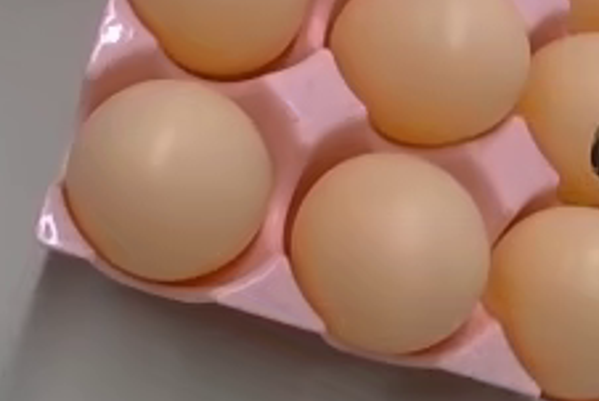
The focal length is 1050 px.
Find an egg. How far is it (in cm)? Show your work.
Pixel: (385, 240)
Edges: (336, 169), (446, 335)
Size in pixels = √((446 - 336)² + (335 - 169)²) = 199 px
True size ≈ 3.8 cm
Depth = focal length × true size / size in pixels = 1050 × 3.8 / 199 = 20.1 cm
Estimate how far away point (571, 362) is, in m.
0.204
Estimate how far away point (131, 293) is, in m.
0.220
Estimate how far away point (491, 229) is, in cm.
21.8
